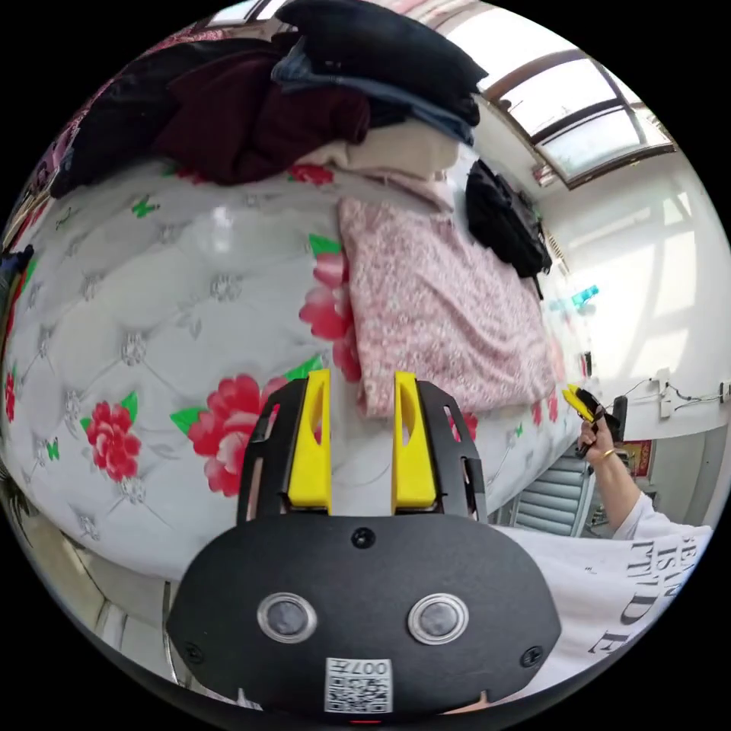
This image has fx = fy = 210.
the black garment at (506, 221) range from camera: 430 mm.
